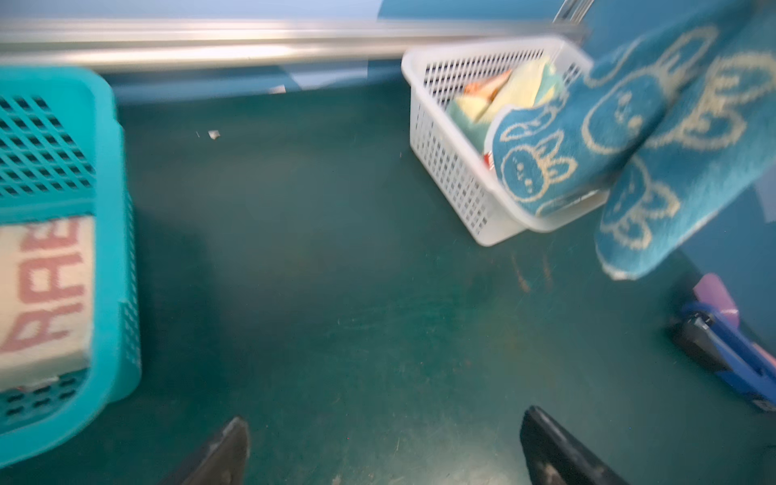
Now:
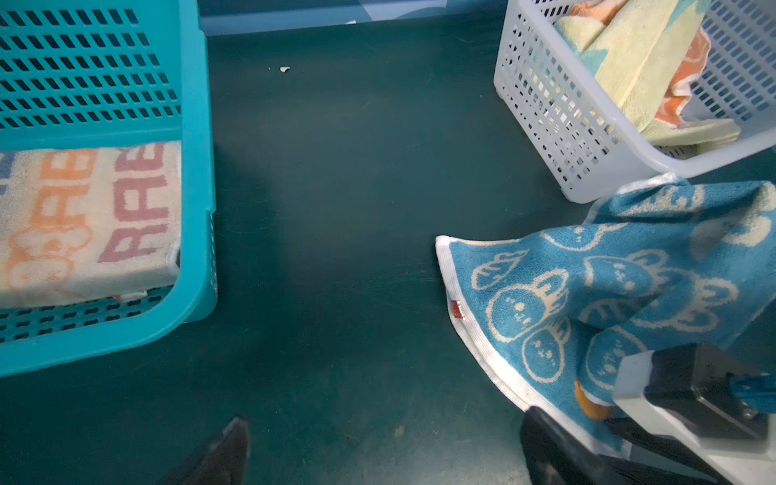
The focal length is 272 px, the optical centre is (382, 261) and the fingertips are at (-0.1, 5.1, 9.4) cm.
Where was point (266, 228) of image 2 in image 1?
[196, 292]
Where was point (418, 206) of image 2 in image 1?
[348, 258]
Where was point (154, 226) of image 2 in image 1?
[68, 306]
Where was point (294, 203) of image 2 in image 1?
[225, 264]
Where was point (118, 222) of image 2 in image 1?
[23, 305]
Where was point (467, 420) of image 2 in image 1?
[400, 458]
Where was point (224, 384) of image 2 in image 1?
[150, 464]
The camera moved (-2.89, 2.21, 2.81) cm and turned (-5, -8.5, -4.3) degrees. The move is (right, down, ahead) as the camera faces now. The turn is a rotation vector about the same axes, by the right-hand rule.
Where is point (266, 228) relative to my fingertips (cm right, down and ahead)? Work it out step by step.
In image 1: (196, 292)
Lens distortion: small, but non-square pixels can throw off triangulation
Depth by eye ≈ 25.6 cm
Right of the camera ≈ -10.9 cm
Down from the camera ≈ -2.9 cm
From the fingertips = (right, down, depth) - fingertips = (-10.9, -2.9, 25.6) - (-0.1, 5.1, 9.4) = (-10.8, -8.0, 16.2) cm
Between the fingers? no
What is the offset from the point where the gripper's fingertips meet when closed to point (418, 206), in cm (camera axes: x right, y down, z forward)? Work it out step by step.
In image 1: (348, 258)
Lens distortion: small
Corrected for the turn = (348, 258) rotated by (5, 8.5, 4.3) degrees = (390, 233)
Parallax in x = 390 - 418 = -28 px
Pixels from centre = 390 - 382 = 8 px
Depth = (focal length * move right - pixels from centre * move ahead) / parallax = (272 * (-2.89) - 8 * 2.81) / (-28) = (-786.08 - 22.48) / (-28) = -808.56 / (-28) = 28.9 cm
Right of the camera ≈ 3.8 cm
Down from the camera ≈ -5.5 cm
From the fingertips = (right, down, depth) - fingertips = (3.8, -5.5, 28.9) - (-0.1, 5.1, 9.4) = (3.9, -10.6, 19.5) cm
Between the fingers? no
